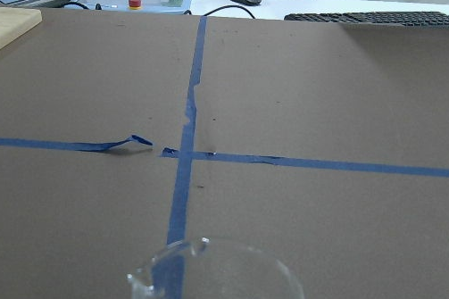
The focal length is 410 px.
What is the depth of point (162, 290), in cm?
20.3
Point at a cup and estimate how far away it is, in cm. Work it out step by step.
Pixel: (205, 286)
Endpoints: (132, 286), (301, 286)
Apparent span = 301 − 132 = 169 px
Physical span ≈ 8.4 cm
Distance from the camera = focal length × physical span ÷ apparent span = 410 × 8.4 ÷ 169 = 20.4 cm
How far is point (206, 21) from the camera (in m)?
0.629
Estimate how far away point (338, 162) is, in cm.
30.7
